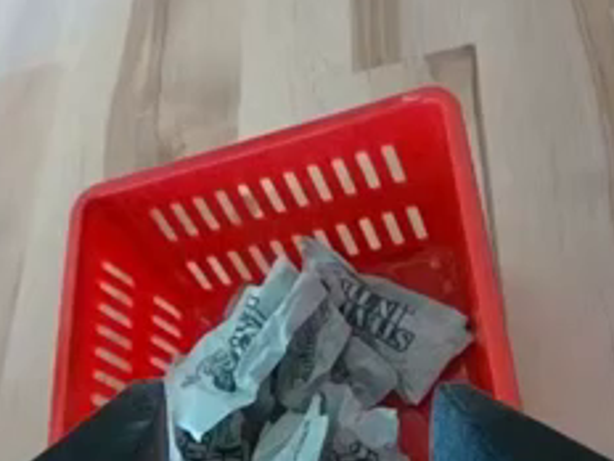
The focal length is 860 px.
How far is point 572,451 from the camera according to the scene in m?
0.086

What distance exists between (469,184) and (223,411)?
0.079m

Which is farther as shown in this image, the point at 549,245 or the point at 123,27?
the point at 123,27

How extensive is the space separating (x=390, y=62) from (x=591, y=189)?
8.8cm

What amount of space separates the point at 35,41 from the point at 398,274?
0.226 metres

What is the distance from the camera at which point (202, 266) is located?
266mm

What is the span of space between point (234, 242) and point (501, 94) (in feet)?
0.329

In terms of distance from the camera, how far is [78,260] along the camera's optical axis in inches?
9.26

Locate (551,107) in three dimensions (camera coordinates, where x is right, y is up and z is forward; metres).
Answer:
(0.075, 0.038, 0.277)

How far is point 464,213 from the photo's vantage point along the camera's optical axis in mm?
200

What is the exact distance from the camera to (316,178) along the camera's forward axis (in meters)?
0.242

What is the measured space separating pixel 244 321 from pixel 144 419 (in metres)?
0.131

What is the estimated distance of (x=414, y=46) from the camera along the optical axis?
309 millimetres

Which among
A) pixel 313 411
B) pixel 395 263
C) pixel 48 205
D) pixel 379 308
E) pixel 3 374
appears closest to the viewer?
pixel 313 411

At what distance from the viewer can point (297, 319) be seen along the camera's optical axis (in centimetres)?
21.8

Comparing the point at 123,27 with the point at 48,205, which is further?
the point at 123,27

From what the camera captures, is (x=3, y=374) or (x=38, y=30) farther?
(x=38, y=30)

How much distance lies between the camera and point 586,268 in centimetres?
24.6

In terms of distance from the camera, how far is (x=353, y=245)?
25.9 centimetres

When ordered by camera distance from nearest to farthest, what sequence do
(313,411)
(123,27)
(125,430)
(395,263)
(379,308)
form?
(125,430)
(313,411)
(379,308)
(395,263)
(123,27)

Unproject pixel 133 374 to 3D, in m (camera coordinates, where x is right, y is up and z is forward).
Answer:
(-0.050, -0.041, 0.241)

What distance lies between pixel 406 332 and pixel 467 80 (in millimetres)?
100

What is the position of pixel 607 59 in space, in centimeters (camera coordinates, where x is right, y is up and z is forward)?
(9.2, 5.3, 27.8)
